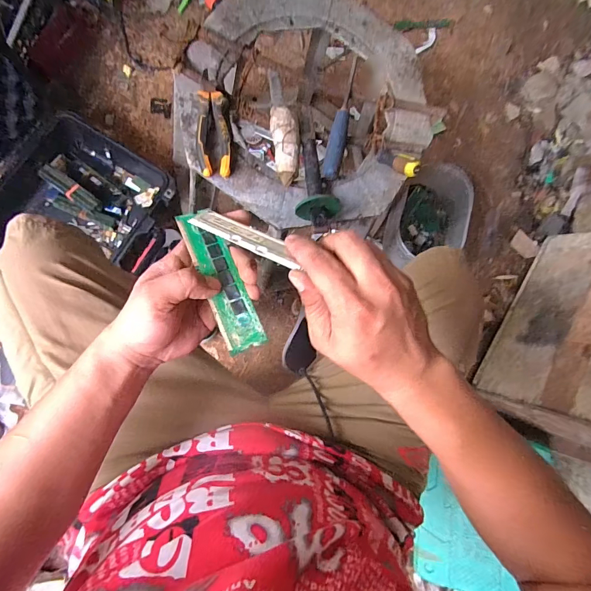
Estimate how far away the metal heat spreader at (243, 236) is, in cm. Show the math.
Opposite edges: (189, 219), (299, 268)
True size across the view ~ 9.7 cm
Size in pixels = sqrt((299 - 189)**2 + (268 - 219)**2) = 120 px
Focal length ~ 360 px
Depth = focal length * true size / size in pixels = 360 * 9.7 / 120 = 29.1 cm
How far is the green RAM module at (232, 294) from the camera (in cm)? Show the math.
Opposite edges: (192, 214), (248, 349)
True size across the view ~ 12.1 cm
Size in pixels = sqrt((248 - 192)**2 + (349 - 214)**2) = 146 px
Depth = focal length * true size / size in pixels = 360 * 12.1 / 146 = 29.8 cm
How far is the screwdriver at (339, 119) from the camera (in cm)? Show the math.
Opposite edges: (356, 55), (327, 181)
True size across the view ~ 20.0 cm
Size in pixels = sqrt((356 - 327)**2 + (181 - 55)**2) = 129 px
Depth = focal length * true size / size in pixels = 360 * 20.0 / 129 = 55.8 cm
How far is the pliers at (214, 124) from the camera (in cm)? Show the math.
Opposite edges: (206, 70), (206, 178)
True size across the view ~ 15.4 cm
Size in pixels = 178 - 70 = 108 px
Depth = focal length * true size / size in pixels = 360 * 15.4 / 108 = 51.3 cm
